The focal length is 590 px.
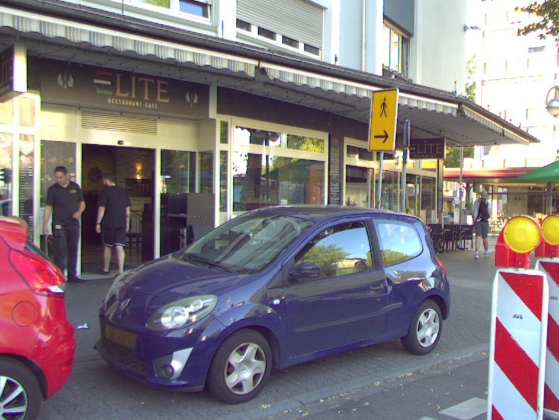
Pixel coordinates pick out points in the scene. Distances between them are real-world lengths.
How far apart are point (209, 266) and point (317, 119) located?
29.8 ft

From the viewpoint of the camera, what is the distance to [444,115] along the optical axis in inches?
596

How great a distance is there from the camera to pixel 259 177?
20.4 m

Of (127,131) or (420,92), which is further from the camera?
(420,92)

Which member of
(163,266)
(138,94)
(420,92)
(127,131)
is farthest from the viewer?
(420,92)

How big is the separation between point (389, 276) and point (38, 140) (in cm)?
685

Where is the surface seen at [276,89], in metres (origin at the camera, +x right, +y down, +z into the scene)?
(-0.04, -2.32, 11.85)

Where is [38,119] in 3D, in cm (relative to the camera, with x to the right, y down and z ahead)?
(-368, -133, 926)

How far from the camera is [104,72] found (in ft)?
32.4

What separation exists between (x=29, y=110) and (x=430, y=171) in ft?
46.3

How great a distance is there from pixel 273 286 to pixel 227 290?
42 cm

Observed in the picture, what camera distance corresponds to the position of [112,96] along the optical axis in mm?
9896

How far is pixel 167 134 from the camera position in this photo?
11.4 m

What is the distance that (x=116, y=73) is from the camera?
995 cm

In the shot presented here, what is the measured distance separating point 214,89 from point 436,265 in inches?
251

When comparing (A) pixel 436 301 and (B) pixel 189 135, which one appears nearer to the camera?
(A) pixel 436 301

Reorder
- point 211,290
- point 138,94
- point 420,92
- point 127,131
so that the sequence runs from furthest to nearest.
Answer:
point 420,92
point 127,131
point 138,94
point 211,290

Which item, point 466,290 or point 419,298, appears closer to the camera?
point 419,298

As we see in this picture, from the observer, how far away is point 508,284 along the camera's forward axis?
10.5 metres

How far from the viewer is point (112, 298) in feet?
16.3

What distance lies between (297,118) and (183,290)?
349 inches

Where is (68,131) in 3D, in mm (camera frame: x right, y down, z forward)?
(-3580, -1285, 10245)

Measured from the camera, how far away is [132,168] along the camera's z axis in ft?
55.6
